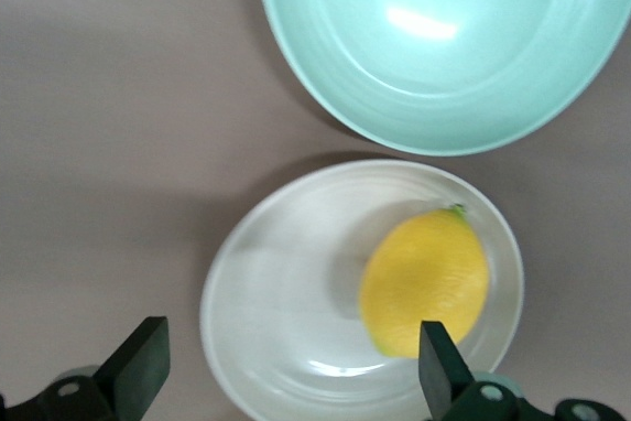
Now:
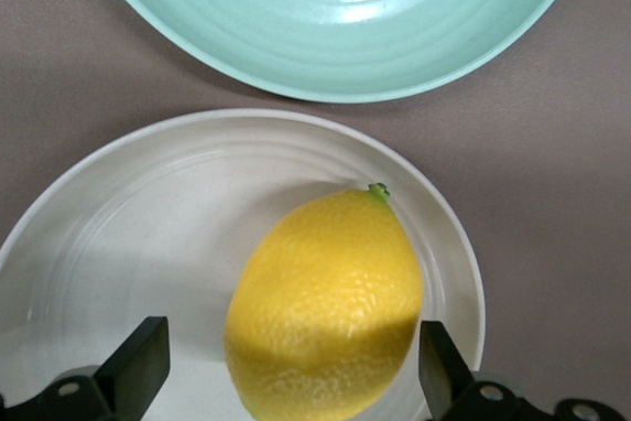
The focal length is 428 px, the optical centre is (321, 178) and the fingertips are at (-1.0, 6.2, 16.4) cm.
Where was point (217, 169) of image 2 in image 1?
[348, 192]
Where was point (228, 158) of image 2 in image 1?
[356, 185]
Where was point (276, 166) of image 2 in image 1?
[387, 190]
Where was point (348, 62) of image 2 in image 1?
[443, 126]
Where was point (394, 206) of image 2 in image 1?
[468, 219]
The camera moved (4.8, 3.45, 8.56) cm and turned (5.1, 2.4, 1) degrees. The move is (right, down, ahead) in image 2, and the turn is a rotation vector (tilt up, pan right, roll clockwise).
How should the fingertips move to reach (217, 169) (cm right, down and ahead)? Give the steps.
Same point in image 1: (348, 192)
Lens distortion: small
With the camera's turn undone = (348, 192) rotated by (-5.1, -2.4, -1) degrees = (331, 230)
Disparity in x = 331 - 217 = 114 px
Pixels from centre = 331 - 321 = 10 px
Depth = (focal length × move right - pixels from centre × move ahead) / disparity = (428 × 4.8 - 10 × 8.56) / 114 = (2054.4 - 85.6) / 114 = 1968.8 / 114 = 17.3 cm
Right of the camera = (x - centre x) × depth / focal length = (217 - 321) × 17.3 / 428 = -4.2 cm
Down from the camera = (y - centre y) × depth / focal length = (169 - 178) × 17.3 / 428 = -0.4 cm
Offset = (right, down, depth) - fingertips = (-4.2, -0.4, 17.3) - (-1.0, 6.2, 16.4) = (-3.2, -6.6, 0.9) cm
Would closing now pinch that exact spot? no
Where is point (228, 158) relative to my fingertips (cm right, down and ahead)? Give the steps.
Same point in image 1: (356, 185)
Lens distortion: small
With the camera's turn undone = (356, 185) rotated by (-5.1, -2.4, -1) degrees = (339, 223)
Disparity in x = 339 - 228 = 111 px
Pixels from centre = 339 - 321 = 18 px
Depth = (focal length × move right - pixels from centre × move ahead) / disparity = (428 × 4.8 - 18 × 8.56) / 111 = (2054.4 - 154.08) / 111 = 1900.32 / 111 = 17.1 cm
Right of the camera = (x - centre x) × depth / focal length = (228 - 321) × 17.1 / 428 = -3.7 cm
Down from the camera = (y - centre y) × depth / focal length = (158 - 178) × 17.1 / 428 = -0.8 cm
Offset = (right, down, depth) - fingertips = (-3.7, -0.8, 17.1) - (-1.0, 6.2, 16.4) = (-2.7, -7.0, 0.7) cm
Would closing now pinch that exact spot? no
